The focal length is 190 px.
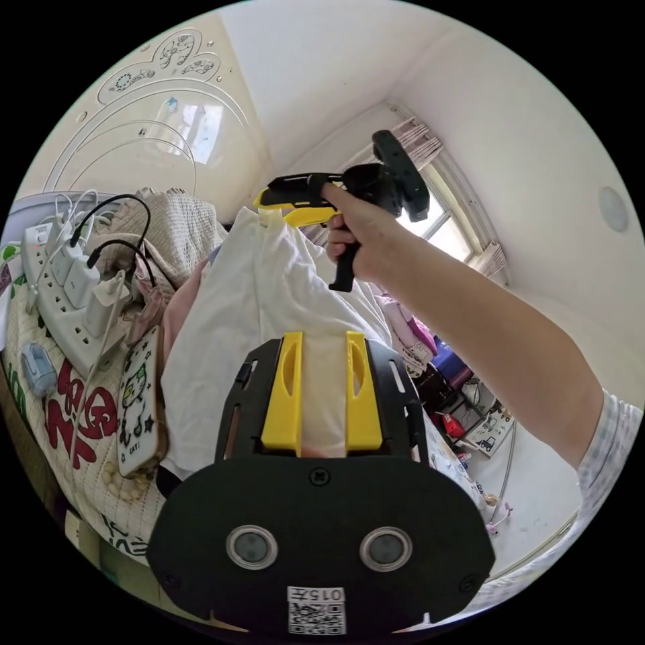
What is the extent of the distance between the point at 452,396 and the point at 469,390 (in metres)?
0.378

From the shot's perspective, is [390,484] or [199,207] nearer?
[390,484]

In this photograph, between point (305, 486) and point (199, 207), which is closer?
point (305, 486)

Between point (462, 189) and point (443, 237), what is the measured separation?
0.909 meters

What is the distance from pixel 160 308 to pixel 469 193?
377.6 cm

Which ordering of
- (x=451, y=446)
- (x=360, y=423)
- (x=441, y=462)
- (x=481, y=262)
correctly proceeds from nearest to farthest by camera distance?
(x=360, y=423), (x=441, y=462), (x=451, y=446), (x=481, y=262)

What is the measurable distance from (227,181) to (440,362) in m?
3.191

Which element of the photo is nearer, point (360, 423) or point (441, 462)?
point (360, 423)

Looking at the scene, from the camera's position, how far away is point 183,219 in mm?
478

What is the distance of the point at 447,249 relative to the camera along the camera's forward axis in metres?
2.705

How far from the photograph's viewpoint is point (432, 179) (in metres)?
2.137

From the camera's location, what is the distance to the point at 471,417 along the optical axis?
2.333 metres

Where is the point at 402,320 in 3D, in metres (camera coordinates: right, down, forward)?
(0.841, -0.091, 1.922)

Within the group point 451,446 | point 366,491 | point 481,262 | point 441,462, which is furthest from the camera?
point 481,262

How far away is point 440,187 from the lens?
2152mm

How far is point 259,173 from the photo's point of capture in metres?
1.283

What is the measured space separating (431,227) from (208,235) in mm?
3232

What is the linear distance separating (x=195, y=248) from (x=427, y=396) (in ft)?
10.079

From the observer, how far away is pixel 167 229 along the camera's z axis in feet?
1.338

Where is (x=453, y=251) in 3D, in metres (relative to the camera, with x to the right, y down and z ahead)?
(2.301, -1.379, 2.726)

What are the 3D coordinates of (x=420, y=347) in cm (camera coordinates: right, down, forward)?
(113.3, 21.3, 202.7)

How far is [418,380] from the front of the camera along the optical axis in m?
2.423

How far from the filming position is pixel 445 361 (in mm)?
2401
